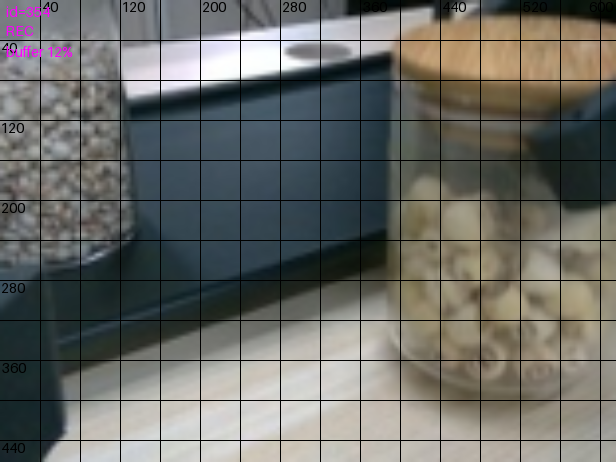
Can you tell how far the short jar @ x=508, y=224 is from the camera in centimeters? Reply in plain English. It's roughly 18.8 centimeters from the lens.
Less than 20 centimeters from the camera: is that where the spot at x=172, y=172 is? nope
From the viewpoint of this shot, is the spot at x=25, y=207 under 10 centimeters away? nope
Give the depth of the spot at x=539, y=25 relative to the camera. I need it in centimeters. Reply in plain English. Close to 21.8 centimeters.
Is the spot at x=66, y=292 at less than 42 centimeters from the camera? yep
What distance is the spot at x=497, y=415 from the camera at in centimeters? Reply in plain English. 21.6 centimeters.
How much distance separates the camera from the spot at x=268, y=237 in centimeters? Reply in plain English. 29.9 centimeters.
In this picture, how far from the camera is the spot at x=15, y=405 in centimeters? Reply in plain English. That's 8.4 centimeters.
